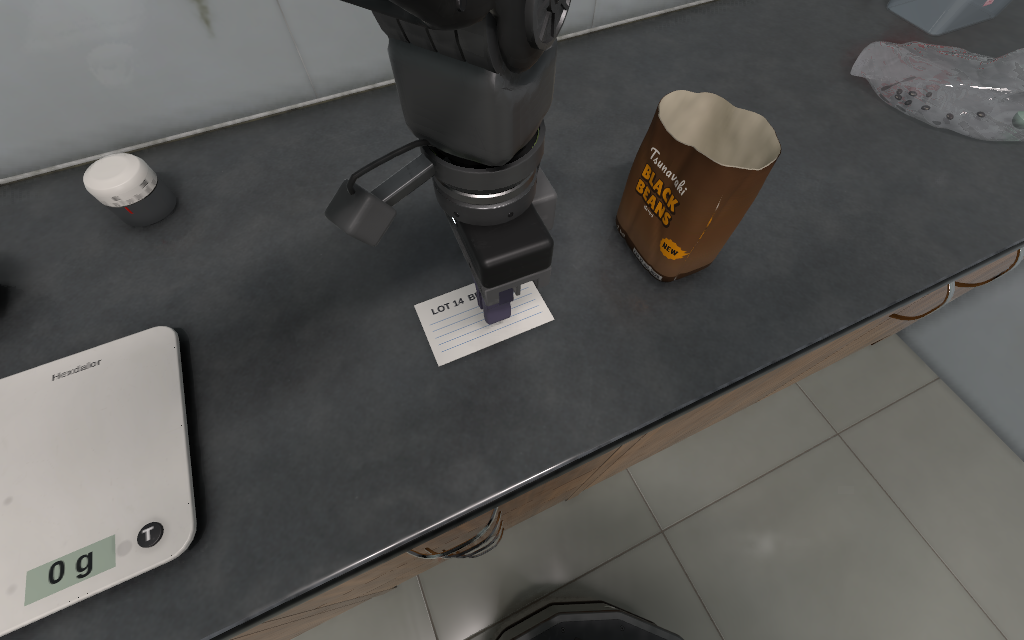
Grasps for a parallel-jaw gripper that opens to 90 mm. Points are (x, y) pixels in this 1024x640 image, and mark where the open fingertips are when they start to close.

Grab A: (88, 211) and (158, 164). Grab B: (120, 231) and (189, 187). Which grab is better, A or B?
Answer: A

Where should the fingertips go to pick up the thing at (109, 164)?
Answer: [[95, 211], [165, 171]]

